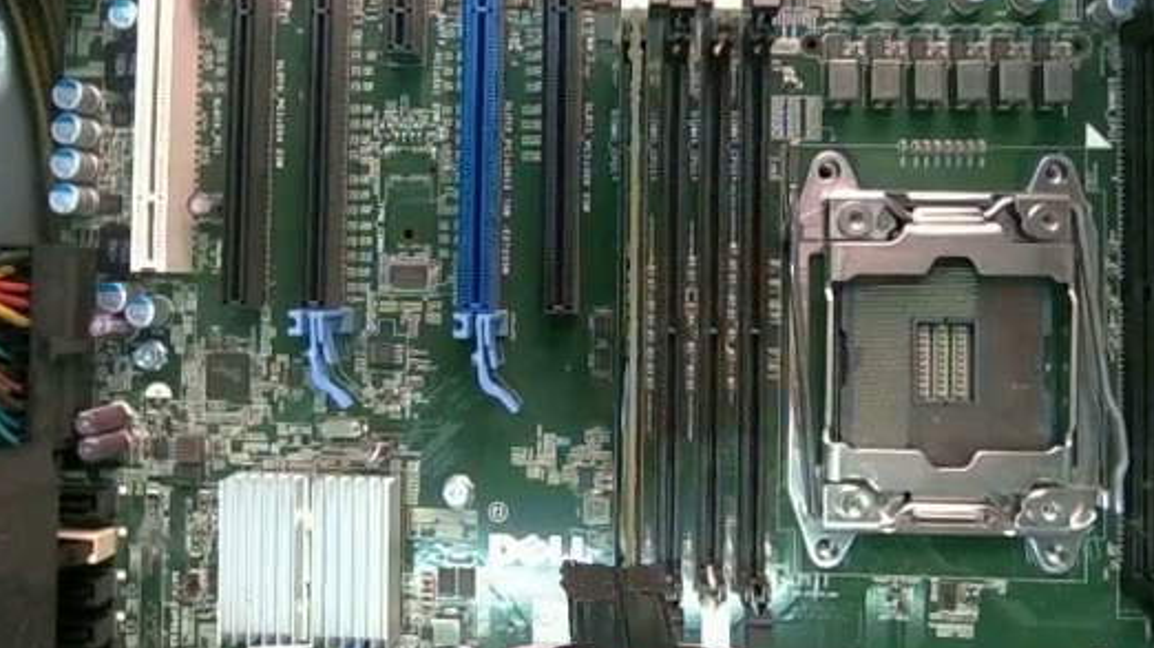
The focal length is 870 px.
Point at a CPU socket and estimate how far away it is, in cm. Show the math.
Pixel: (942, 330)
Opposite edges: (946, 534), (953, 193)
Size in the image = sqrt((953 - 946)^2 + (534 - 193)^2) = 341 px
Physical size: about 8.4 cm
Depth = focal length * physical size / size in the image = 870 * 8.4 / 341 = 21.4 cm
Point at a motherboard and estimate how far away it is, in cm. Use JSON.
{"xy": [644, 180], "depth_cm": 22.4}
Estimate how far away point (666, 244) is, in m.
0.223
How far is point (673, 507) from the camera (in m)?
0.220
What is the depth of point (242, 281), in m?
0.220
